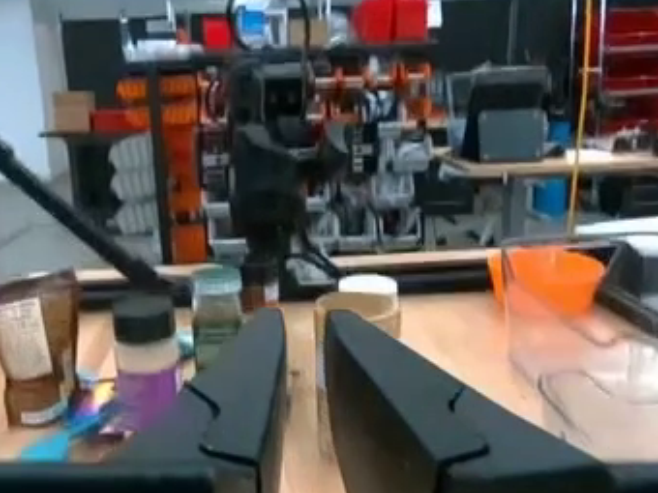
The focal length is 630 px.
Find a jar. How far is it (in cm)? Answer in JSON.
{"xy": [146, 341], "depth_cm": 43.0}
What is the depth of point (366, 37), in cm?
224.1
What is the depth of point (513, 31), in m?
4.586
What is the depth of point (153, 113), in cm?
253.6
